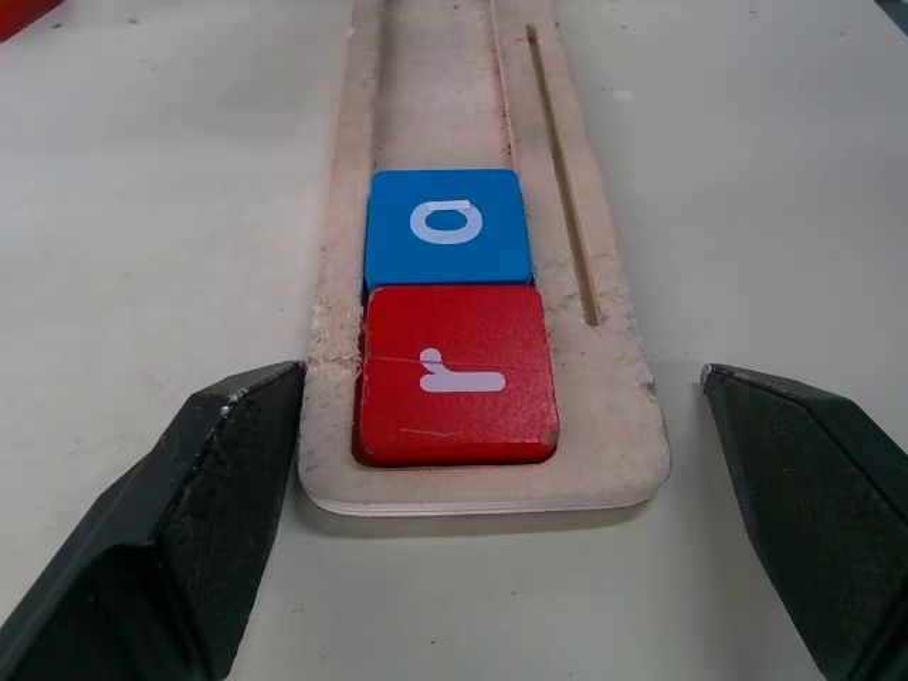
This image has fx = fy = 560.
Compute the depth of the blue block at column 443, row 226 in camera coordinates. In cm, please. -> 11.0 cm
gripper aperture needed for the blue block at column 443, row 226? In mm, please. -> 31 mm
